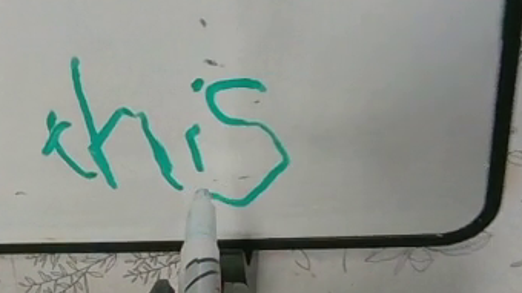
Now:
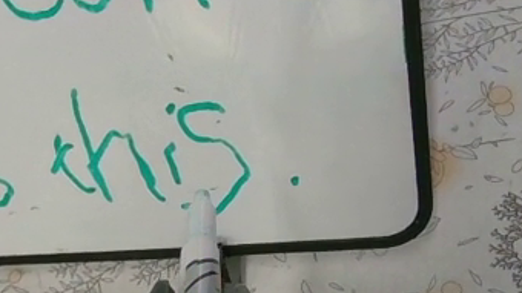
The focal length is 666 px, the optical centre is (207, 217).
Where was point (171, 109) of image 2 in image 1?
[198, 85]
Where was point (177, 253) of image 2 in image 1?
[178, 250]
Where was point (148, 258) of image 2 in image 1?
[146, 251]
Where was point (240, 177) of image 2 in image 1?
[276, 165]
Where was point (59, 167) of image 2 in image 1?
[52, 149]
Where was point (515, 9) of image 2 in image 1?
out of view
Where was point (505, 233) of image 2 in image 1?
out of view
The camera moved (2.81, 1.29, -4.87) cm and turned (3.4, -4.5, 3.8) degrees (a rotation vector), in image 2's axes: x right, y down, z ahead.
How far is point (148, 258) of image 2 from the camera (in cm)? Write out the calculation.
Match in image 1: (146, 251)
Lens distortion: small
Without the rotation = (146, 251) rotated by (-3.4, 4.5, -3.8) degrees = (202, 293)
Disparity in x = 202 - 148 = 54 px
Pixels from centre = 202 - 207 = -5 px
Depth = (focal length * move right - pixels from centre * move ahead) / disparity = (666 * 2.81 - (-5) * (-4.87)) / 54 = (1871.46 - 24.35) / 54 = 1847.11 / 54 = 34.2 cm
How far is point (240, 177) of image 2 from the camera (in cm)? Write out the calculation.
Match in image 1: (276, 165)
Lens distortion: small
Without the rotation = (276, 165) rotated by (-3.4, 4.5, -3.8) degrees = (327, 198)
Disparity in x = 327 - 240 = 87 px
Pixels from centre = 327 - 207 = 120 px
Depth = (focal length * move right - pixels from centre * move ahead) / disparity = (666 * 2.81 - 120 * (-4.87)) / 87 = (1871.46 - (-584.4)) / 87 = 2455.86 / 87 = 28.2 cm
